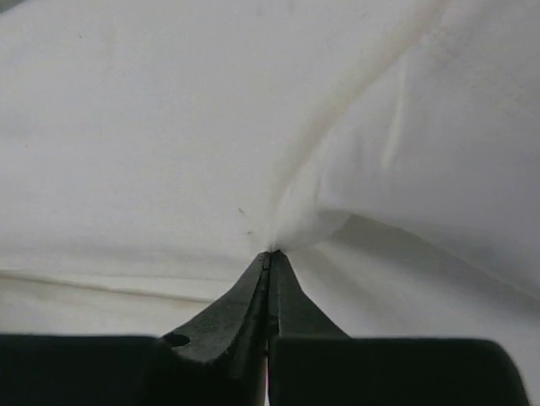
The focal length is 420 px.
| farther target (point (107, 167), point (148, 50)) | Point (107, 167). |
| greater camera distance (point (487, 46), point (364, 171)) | Point (364, 171). |
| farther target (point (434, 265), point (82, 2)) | Point (82, 2). |
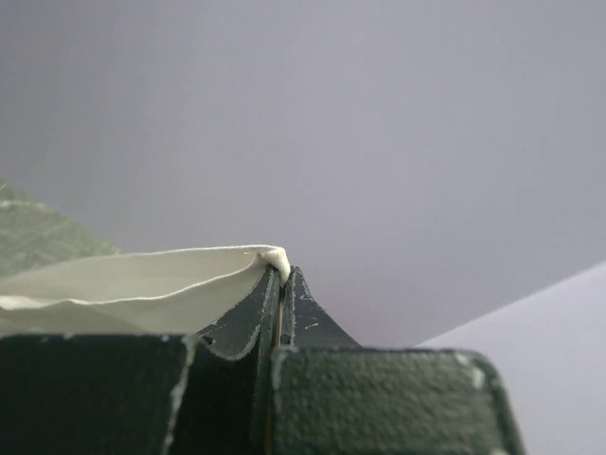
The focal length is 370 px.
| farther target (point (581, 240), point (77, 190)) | Point (581, 240). |
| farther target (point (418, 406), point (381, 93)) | Point (381, 93). |
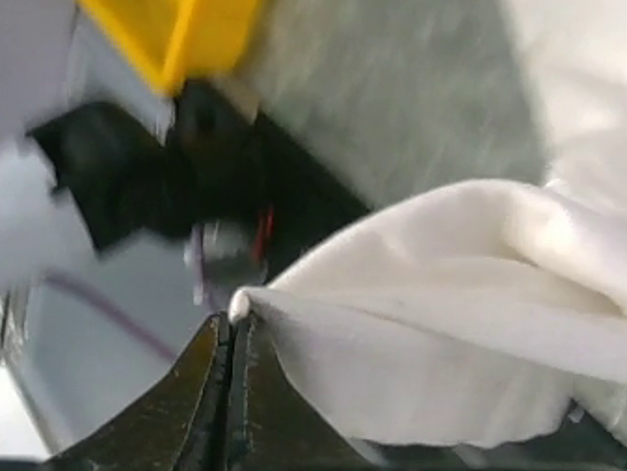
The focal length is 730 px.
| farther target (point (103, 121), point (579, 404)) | Point (103, 121). |
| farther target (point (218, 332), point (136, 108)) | Point (136, 108). |
